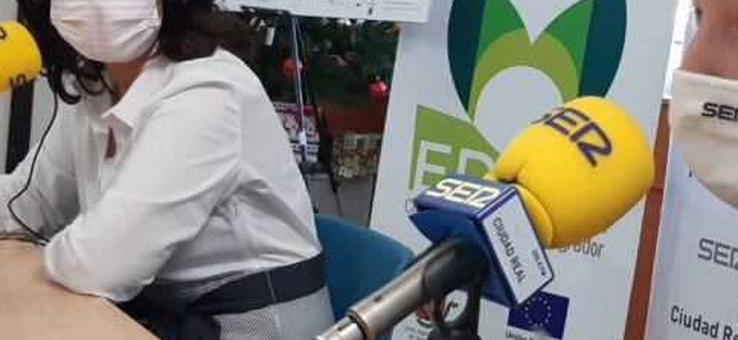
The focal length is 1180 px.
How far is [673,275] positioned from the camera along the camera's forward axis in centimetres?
283

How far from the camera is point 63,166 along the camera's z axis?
8.21 feet

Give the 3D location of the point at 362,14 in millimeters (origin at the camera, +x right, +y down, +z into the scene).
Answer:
(-18, -447, 3421)

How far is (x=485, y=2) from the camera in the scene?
3265 millimetres

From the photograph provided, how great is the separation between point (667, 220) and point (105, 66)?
1359 mm

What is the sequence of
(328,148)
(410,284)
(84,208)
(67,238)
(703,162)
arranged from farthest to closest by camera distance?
(328,148)
(84,208)
(67,238)
(703,162)
(410,284)

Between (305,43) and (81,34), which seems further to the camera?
(305,43)

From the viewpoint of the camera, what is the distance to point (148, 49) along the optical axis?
2248 mm

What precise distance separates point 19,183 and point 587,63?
1389 mm

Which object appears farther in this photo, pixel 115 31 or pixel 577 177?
pixel 115 31

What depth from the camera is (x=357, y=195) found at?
5216 millimetres

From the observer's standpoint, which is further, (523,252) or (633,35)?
(633,35)

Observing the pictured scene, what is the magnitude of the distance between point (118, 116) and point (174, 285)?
31 cm

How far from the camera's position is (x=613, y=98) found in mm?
2895

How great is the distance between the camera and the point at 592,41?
9.77 ft

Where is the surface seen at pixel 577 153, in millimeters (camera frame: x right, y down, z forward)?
(163, -13, 913)

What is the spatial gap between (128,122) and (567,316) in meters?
1.40

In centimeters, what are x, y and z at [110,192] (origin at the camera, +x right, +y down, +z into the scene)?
(-41, 4, 196)

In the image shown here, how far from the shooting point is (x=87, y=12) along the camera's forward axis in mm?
2158

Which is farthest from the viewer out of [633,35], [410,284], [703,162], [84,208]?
[633,35]

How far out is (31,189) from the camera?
8.25 feet

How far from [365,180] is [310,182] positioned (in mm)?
350

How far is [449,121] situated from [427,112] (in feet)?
0.29
